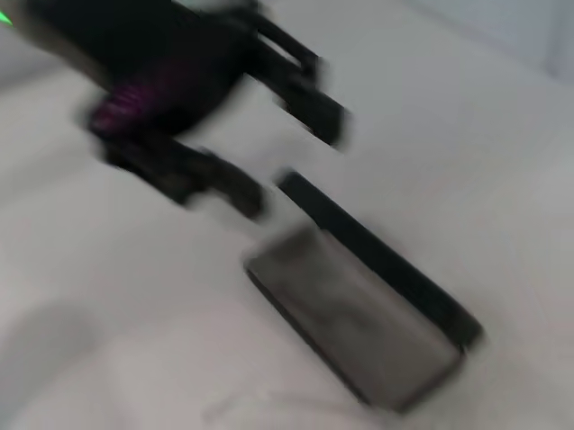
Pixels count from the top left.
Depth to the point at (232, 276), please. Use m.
0.413
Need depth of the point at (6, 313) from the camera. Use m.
0.420
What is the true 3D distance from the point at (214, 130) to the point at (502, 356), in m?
0.358
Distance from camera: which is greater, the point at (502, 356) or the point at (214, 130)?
point at (214, 130)
